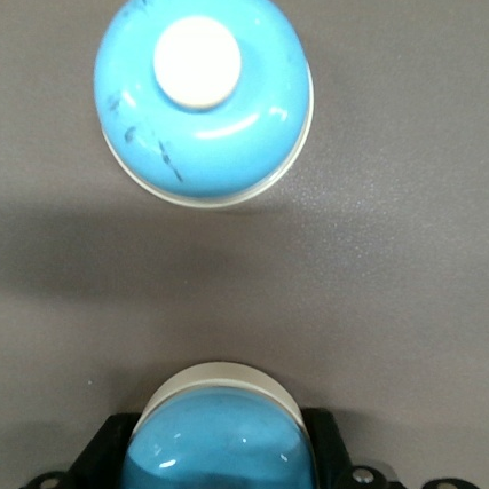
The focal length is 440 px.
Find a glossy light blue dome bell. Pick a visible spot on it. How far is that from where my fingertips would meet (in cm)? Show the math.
Where the fingertips would meet: pixel (219, 431), depth: about 16.4 cm
Glossy light blue dome bell: pixel (204, 84), depth: about 10.2 cm
Forward = object depth - fingertip depth = 10.2 - 16.4 = -6.2 cm
Right of the fingertips: about 0.1 cm
Down from the fingertips: about -10.3 cm
Distance = sqrt(forward^2 + right^2 + down^2) = sqrt((-6.2)^2 + 0.1^2 + (-10.3)^2) = 12.0 cm
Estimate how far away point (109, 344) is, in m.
0.15
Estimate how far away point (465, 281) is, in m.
0.15
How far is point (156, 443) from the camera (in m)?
0.12
